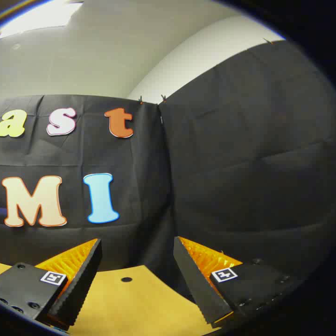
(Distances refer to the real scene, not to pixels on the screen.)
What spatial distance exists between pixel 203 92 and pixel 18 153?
1.278m

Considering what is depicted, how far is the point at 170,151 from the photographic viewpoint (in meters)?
1.167

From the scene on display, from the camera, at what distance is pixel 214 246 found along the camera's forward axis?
729mm

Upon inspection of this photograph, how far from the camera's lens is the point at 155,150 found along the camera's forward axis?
1129mm

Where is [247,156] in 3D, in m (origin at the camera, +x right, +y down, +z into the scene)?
(0.396, -0.065, 0.661)

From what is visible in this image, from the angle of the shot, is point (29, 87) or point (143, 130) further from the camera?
point (29, 87)

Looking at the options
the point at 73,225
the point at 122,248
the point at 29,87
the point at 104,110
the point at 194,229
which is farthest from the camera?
the point at 29,87

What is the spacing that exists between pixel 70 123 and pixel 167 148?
2.558 feet

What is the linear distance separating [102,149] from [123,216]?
0.507 metres

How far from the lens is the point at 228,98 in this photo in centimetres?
73.1

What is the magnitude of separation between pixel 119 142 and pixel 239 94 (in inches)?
34.09

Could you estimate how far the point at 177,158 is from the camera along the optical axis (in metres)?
1.089

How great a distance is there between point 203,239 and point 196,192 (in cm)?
33.9

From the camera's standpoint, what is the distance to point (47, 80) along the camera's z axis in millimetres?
1439

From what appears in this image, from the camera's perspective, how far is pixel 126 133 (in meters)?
1.075

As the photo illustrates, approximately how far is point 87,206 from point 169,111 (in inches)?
41.74

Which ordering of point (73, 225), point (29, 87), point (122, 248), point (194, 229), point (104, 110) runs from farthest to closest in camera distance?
1. point (29, 87)
2. point (104, 110)
3. point (194, 229)
4. point (122, 248)
5. point (73, 225)

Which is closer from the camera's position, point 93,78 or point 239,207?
point 239,207

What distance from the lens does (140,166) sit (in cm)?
101.9

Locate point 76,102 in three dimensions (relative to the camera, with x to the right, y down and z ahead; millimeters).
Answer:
(-702, -610, 912)

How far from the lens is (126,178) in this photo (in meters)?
0.934

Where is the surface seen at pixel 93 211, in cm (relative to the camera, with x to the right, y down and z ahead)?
(-40.9, 28.3, 72.9)

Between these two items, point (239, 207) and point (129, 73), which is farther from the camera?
point (129, 73)
